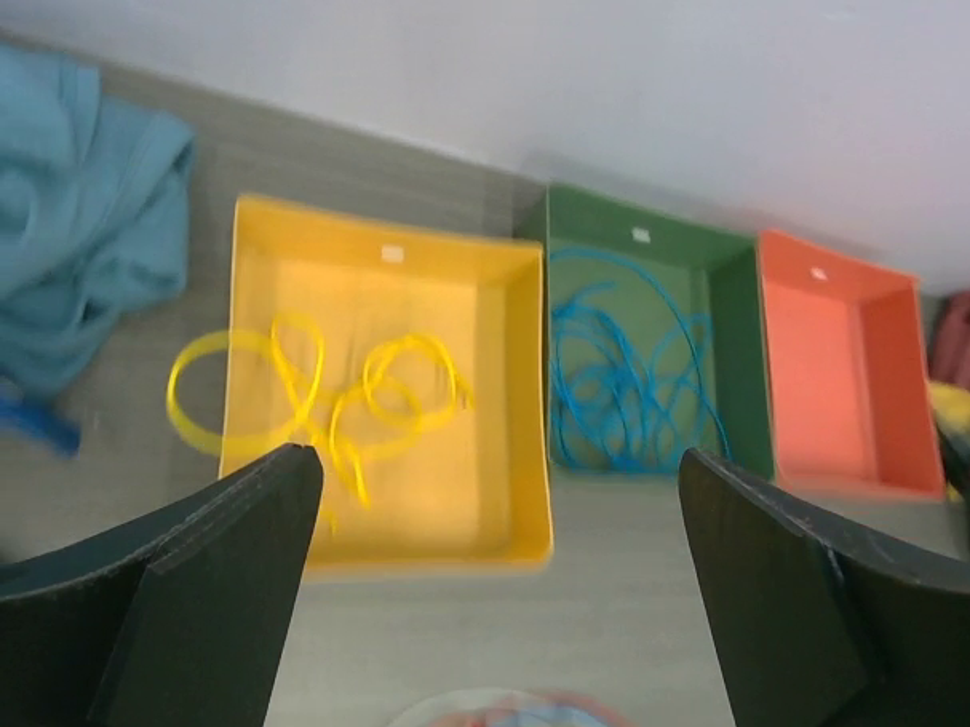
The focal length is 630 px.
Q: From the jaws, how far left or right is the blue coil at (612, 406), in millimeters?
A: It's 79 millimeters right.
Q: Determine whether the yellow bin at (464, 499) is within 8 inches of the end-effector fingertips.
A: no
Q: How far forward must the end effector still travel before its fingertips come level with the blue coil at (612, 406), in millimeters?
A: 206 millimeters.
